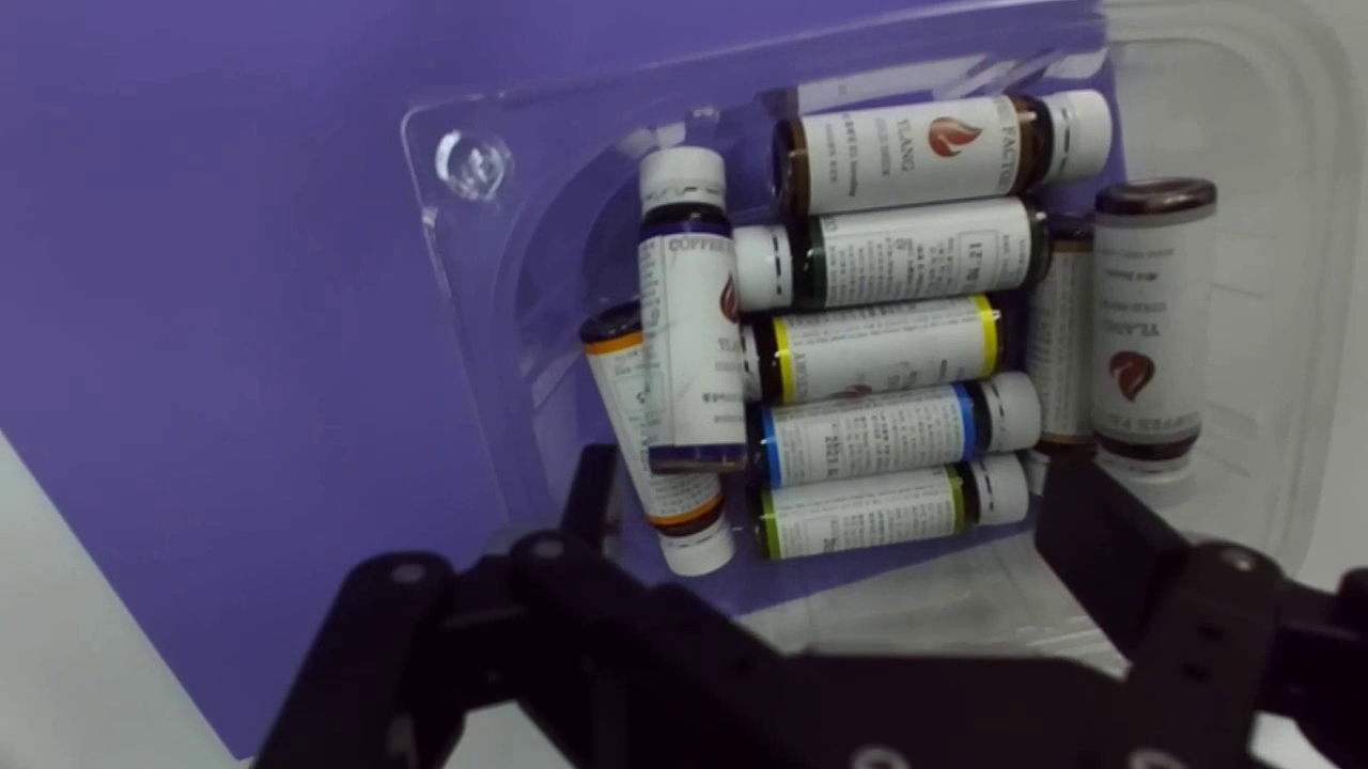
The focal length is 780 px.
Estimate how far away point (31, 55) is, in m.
0.195
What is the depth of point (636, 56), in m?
0.199
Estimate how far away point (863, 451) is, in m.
0.209
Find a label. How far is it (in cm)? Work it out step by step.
Pixel: (914, 153)
Opposite edges: (809, 165), (1019, 143)
Apparent span = sqrt((1019 - 809)**2 + (165 - 143)**2) = 211 px
Physical span ~ 4.9 cm
Distance from the camera = focal length * physical span / apparent span = 780 * 4.9 / 211 = 18.1 cm
